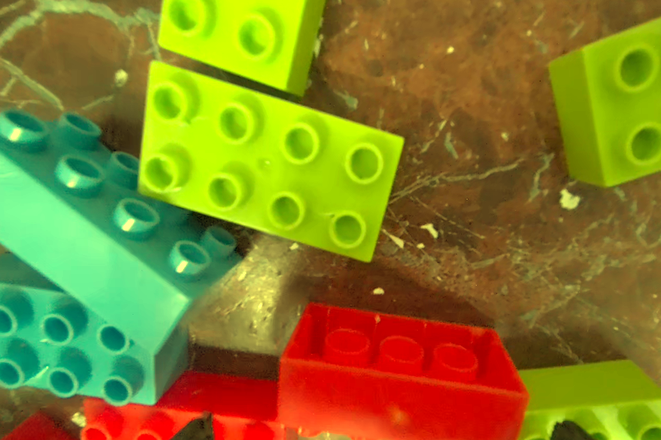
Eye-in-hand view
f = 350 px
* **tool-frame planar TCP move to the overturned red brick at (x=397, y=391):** Right by 0.7 centimetres, then up by 1.4 centimetres
